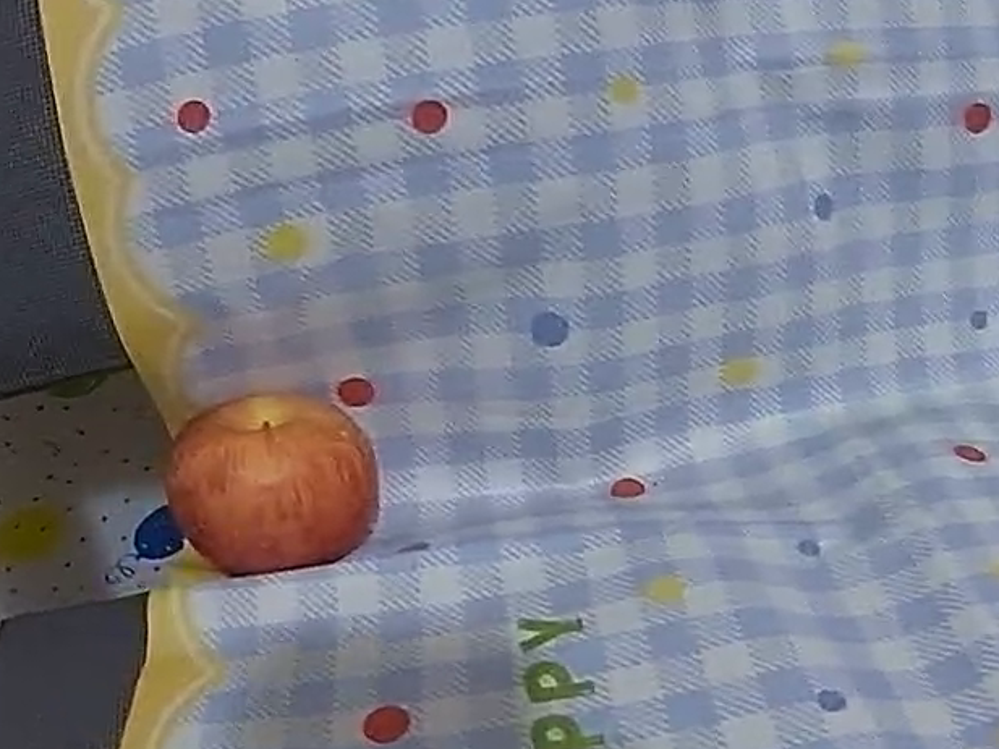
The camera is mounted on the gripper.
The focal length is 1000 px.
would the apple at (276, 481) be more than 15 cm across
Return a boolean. false
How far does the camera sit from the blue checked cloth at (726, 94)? 35.9 cm
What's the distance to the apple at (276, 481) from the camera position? 35.3 cm
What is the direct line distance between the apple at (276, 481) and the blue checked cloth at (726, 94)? 22.5 cm
